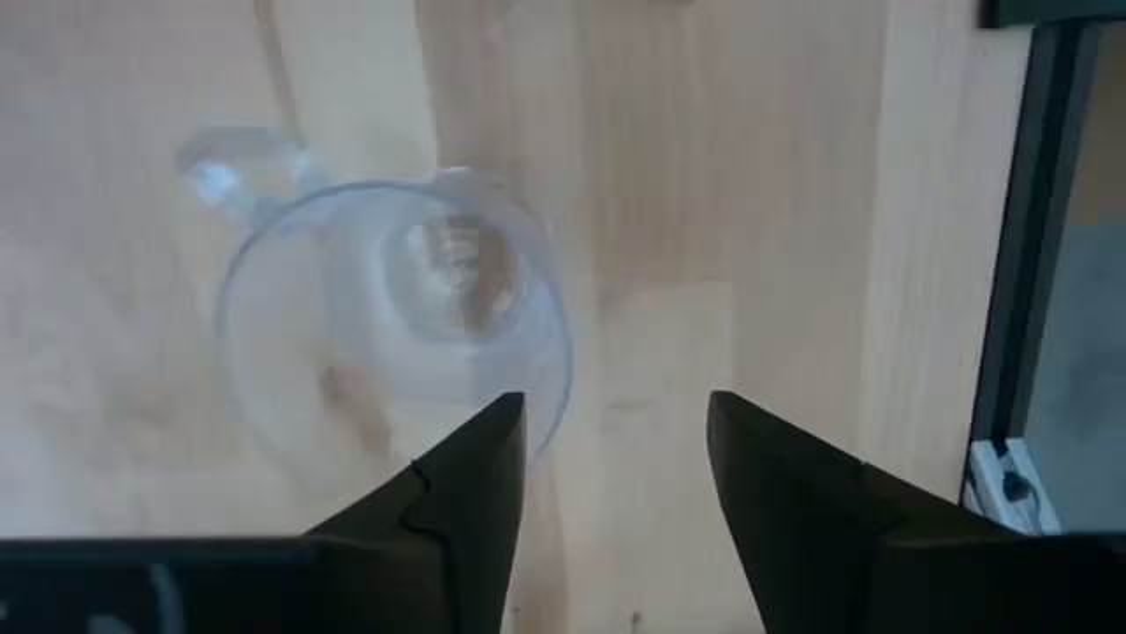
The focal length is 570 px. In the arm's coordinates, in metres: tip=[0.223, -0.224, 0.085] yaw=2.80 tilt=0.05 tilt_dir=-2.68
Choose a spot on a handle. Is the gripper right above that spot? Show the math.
Handle: at (248, 168)
Where the gripper would land: (587, 297)
Offset right in the image ~ -0.109 m
Offset up in the image ~ 0.044 m
Image right, in the arm's axes = (cos(yaw), sin(yaw)) = (cos(2.80), sin(2.80)) = (-0.942, 0.335)
Image up, in the arm's axes = (-sin(yaw), cos(yaw)) = (-0.335, -0.942)
Move = offset right * image right + offset up * image up = -0.109 * (-0.942, 0.335) + 0.044 * (-0.335, -0.942) = (0.088, -0.078) m
New position = tip + move = (0.223, -0.224) + (0.088, -0.078) = (0.311, -0.302) m
Length of the move = sqrt(0.088**2 + (-0.078)**2) = 0.118 m
Lined up (within 0.02 m)? 0.118 >= 0.02, so no
